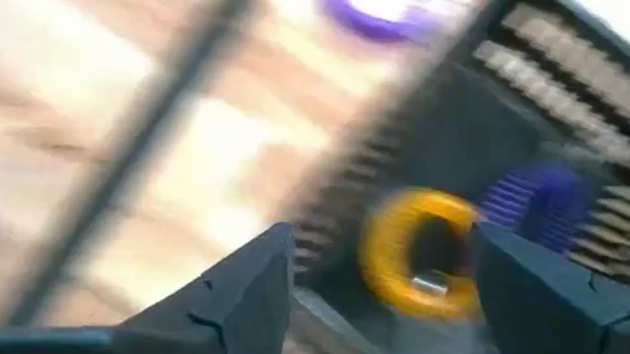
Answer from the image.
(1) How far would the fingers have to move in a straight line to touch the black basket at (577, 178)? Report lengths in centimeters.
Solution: About 11.9 cm.
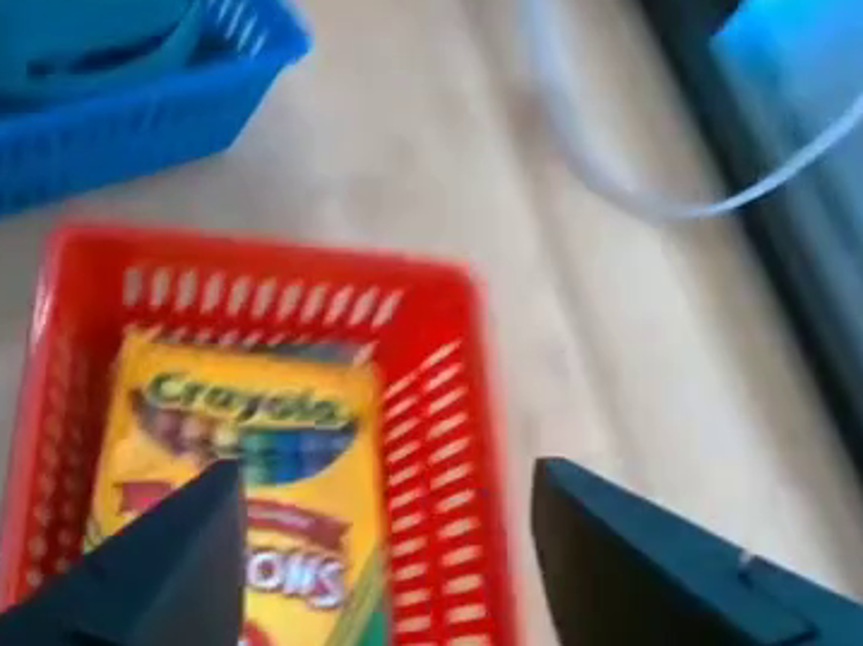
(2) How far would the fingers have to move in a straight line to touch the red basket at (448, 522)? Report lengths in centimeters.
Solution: About 10.1 cm.
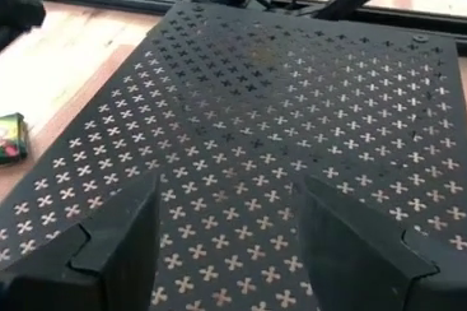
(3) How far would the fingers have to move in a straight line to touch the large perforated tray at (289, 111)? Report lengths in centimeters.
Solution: About 14.4 cm.
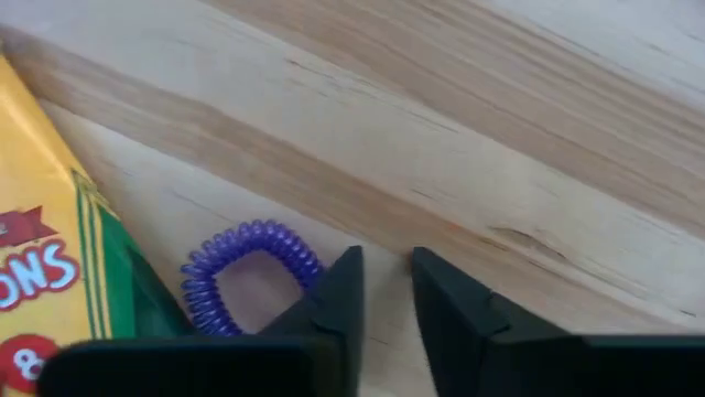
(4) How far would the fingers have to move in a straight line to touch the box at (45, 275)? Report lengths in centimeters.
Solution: About 9.6 cm.
